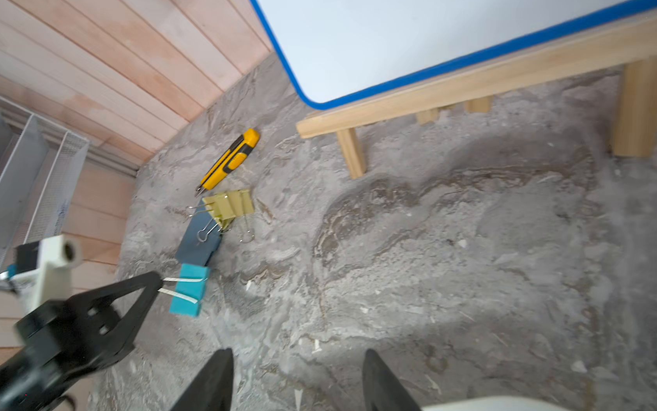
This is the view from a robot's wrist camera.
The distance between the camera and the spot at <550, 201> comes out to 20.3 cm.
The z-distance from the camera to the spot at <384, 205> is 26.7 cm.
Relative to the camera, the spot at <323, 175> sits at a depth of 32.3 cm.
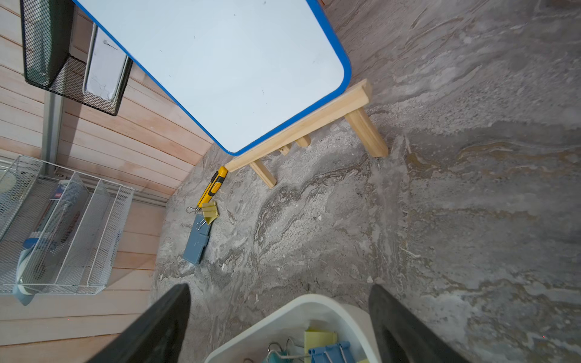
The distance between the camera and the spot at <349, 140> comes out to 27.1 cm.
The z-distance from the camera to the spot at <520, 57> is 16.9 cm.
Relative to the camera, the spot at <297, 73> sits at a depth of 19.1 cm.
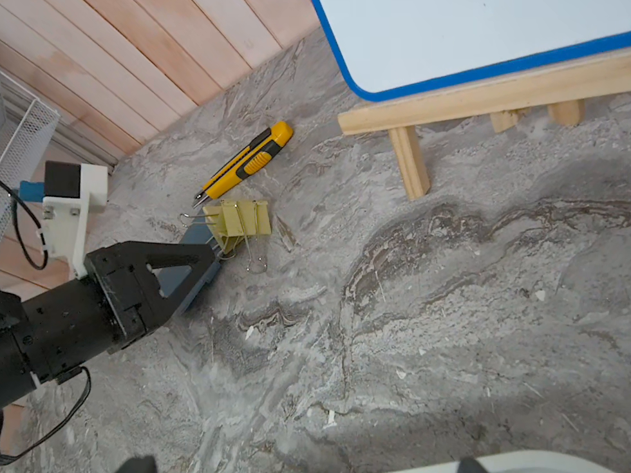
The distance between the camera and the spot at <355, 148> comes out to 41.9 cm.
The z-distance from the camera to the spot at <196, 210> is 57.8 cm.
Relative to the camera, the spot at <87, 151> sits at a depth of 88.4 cm.
